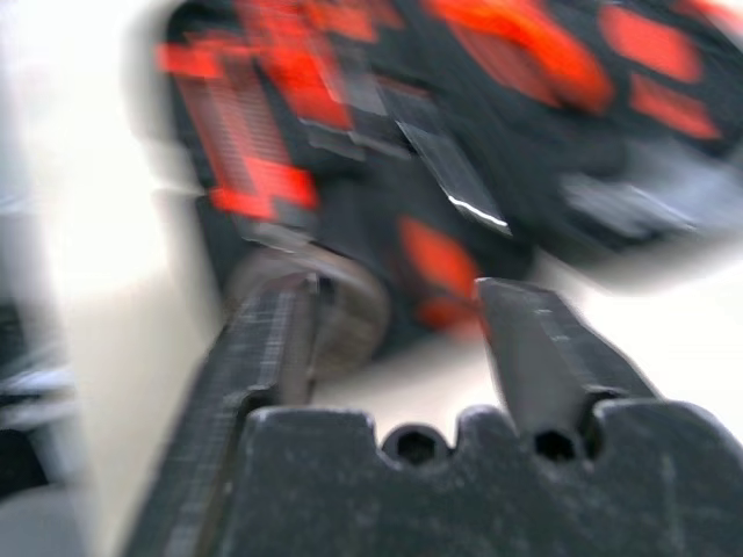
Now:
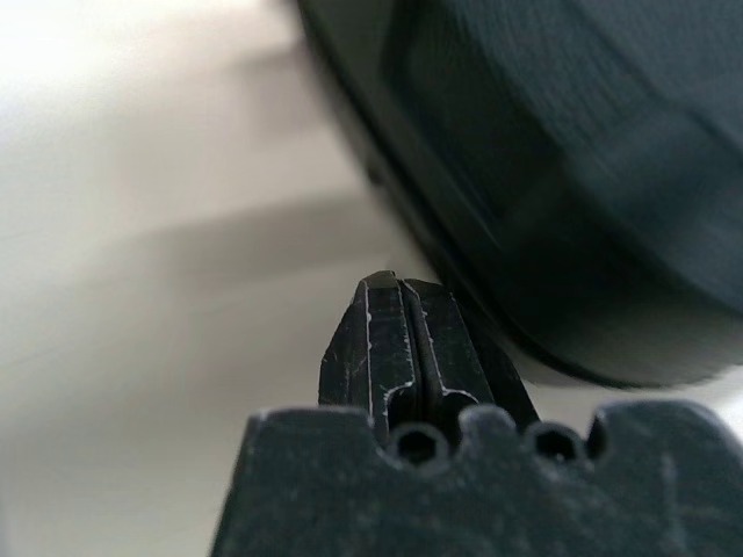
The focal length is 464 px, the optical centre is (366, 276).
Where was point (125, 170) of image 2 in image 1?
[160, 329]
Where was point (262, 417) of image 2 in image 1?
on the gripper
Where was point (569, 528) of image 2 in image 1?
on the gripper
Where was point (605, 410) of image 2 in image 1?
on the gripper
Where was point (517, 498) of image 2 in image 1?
on the gripper
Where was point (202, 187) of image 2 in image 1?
[201, 337]
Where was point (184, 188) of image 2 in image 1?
[191, 338]
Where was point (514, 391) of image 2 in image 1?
on the gripper
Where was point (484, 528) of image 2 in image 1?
on the gripper
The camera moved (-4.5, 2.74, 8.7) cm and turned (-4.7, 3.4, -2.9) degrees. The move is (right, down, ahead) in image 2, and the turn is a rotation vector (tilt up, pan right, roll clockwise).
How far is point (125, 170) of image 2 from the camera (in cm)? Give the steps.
Same point in image 1: (160, 329)
Lens distortion: small
Corrected for the turn = (160, 329) rotated by (4.7, -3.4, 2.9) degrees = (126, 280)
Parallax in y = 280 − 170 = 110 px
Pixels from centre = 280 − 276 = 4 px
Depth = (focal length × move down − pixels from centre × move ahead) ÷ parallax = (464 × 2.74 − 4 × 8.7) ÷ 110 = (1271.36 − 34.8) ÷ 110 = 1236.56 ÷ 110 = 11.2 cm
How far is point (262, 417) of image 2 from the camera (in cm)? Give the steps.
Same point in image 1: it moves with the camera, so can't triangulate
Estimated depth ≈ 5.7 cm
